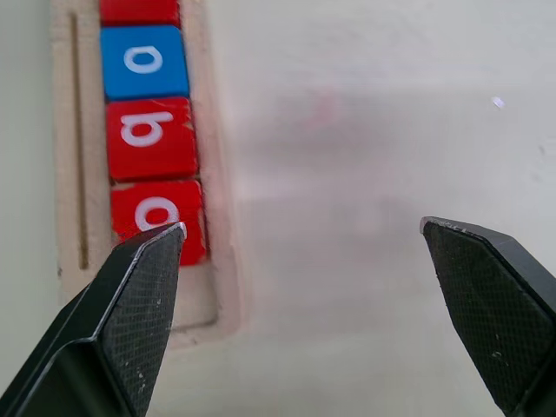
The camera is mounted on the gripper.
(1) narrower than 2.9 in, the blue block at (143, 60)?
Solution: yes
